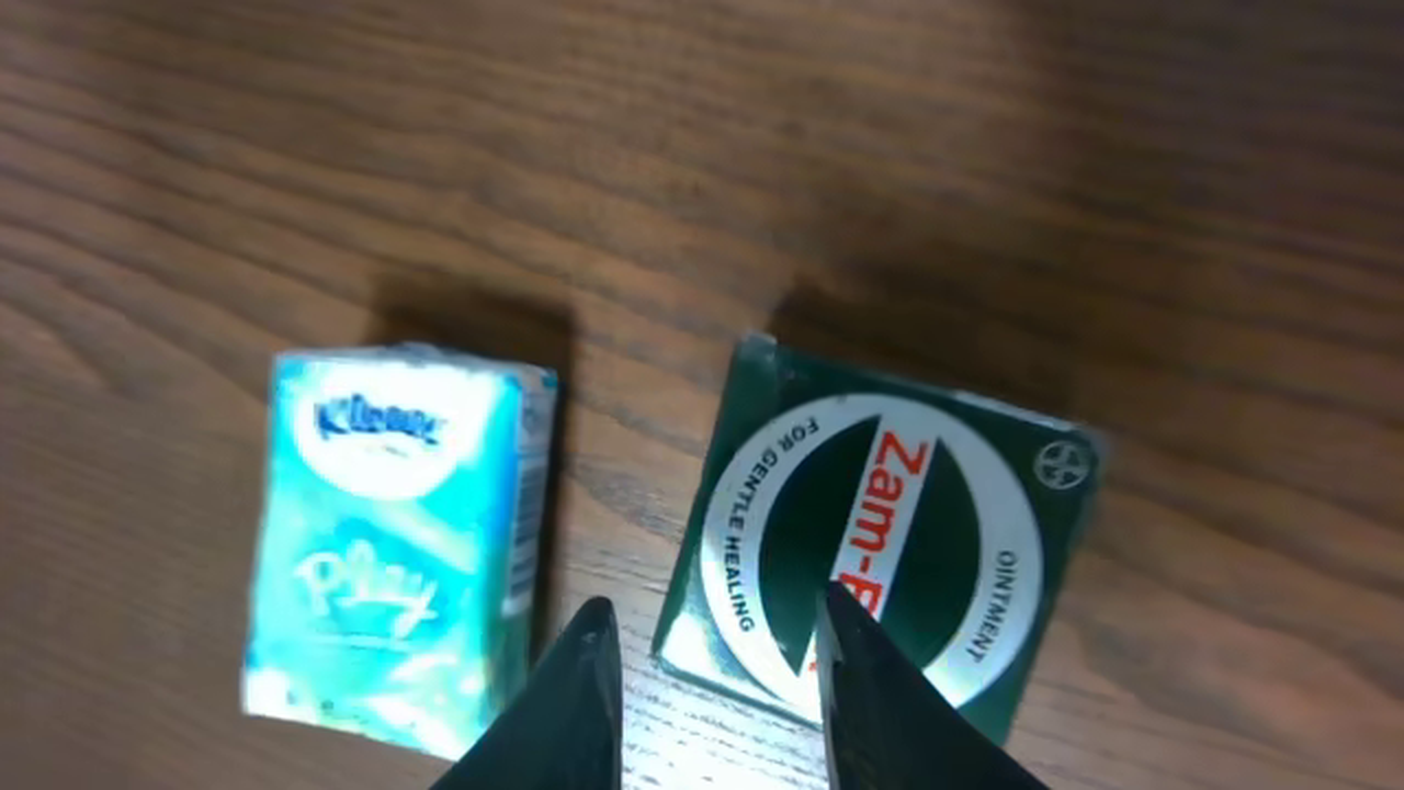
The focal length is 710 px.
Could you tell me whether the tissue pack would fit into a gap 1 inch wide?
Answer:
no
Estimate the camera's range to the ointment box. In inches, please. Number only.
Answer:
4.7
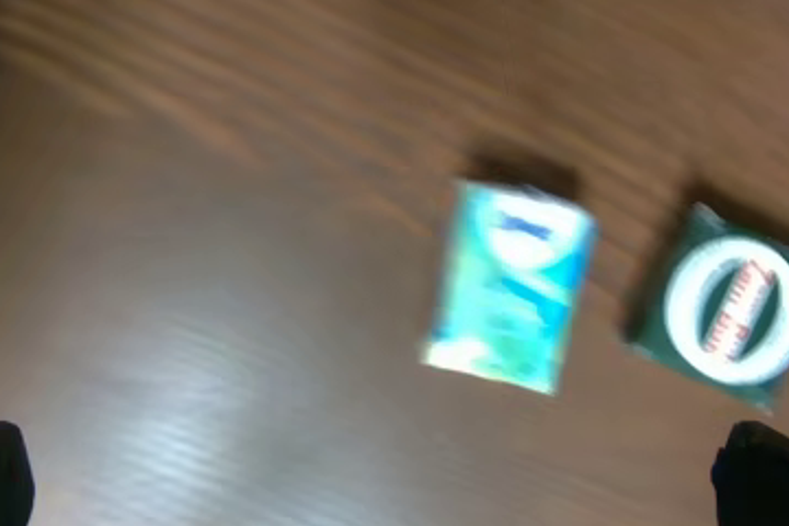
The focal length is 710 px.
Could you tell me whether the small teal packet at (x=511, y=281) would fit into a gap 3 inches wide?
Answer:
yes
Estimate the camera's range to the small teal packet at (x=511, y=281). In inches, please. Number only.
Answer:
10.9
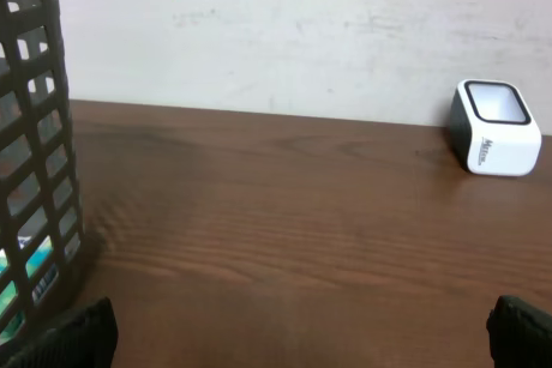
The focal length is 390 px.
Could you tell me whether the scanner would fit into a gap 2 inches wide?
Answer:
no
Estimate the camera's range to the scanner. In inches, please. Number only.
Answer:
18.1
